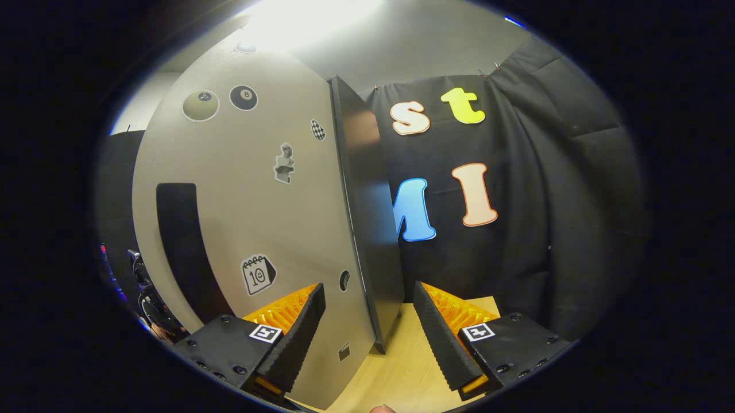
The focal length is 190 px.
Tell me how much more distant the surface at (397,135) is than the surface at (476,311). I need it in mm.
Answer:
749 mm.
Tell me how much more distant the surface at (387,73) is than the surface at (415,257). I need it in mm.
Answer:
136 mm.
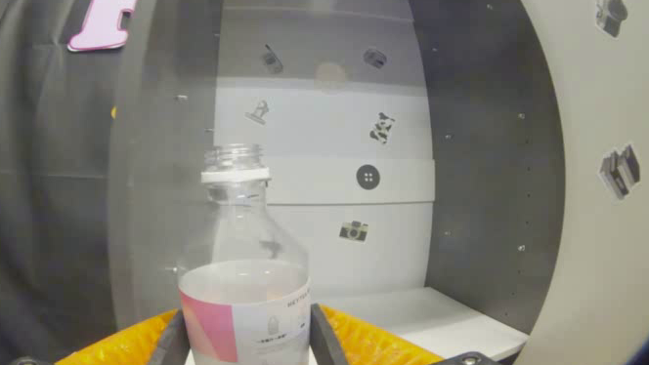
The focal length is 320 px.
Tell me how much more distant the surface at (131,316) is than the surface at (135,362). I need it in mm.
Answer:
67 mm.
Tell me how much more distant the surface at (24,126) is than the surface at (264,308). I need it in mm.
Answer:
403 mm.
